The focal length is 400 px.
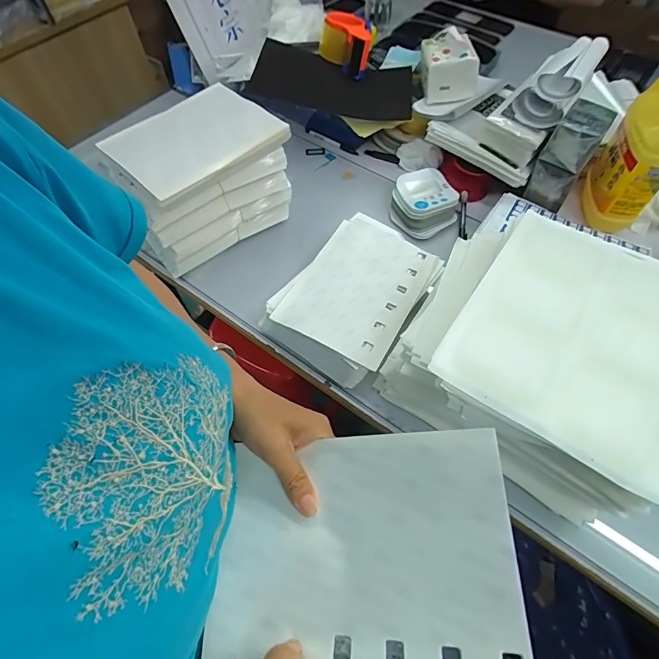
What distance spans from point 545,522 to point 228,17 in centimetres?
103.1

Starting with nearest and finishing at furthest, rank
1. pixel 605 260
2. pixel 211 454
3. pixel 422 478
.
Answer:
pixel 211 454 < pixel 422 478 < pixel 605 260

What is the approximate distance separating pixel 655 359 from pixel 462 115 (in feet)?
1.624

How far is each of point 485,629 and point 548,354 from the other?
246 mm

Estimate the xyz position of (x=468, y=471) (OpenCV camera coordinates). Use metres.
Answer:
(0.099, 0.101, 0.288)

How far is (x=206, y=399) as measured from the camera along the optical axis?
0.259 m

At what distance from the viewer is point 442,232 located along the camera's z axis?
693 millimetres

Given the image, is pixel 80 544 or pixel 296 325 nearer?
pixel 80 544

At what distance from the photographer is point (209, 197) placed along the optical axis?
586 mm

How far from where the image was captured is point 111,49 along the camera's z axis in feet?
3.976

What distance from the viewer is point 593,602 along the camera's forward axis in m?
0.601

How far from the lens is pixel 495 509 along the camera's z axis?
0.278 meters

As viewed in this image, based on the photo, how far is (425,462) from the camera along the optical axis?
0.298 m

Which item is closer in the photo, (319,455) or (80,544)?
(80,544)

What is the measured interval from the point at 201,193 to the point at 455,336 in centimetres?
40.1

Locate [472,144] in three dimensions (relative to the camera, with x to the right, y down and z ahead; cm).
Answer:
(23.8, -30.7, 67.2)

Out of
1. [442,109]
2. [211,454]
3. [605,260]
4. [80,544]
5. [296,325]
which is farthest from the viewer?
[442,109]

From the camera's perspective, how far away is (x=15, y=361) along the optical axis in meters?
0.181

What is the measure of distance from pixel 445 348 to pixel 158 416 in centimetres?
27.4

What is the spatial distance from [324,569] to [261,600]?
5.3 centimetres

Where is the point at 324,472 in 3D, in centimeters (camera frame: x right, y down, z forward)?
(-0.4, 11.4, 32.2)

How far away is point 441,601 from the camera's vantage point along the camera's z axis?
27.8 cm

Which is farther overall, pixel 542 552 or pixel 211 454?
pixel 542 552
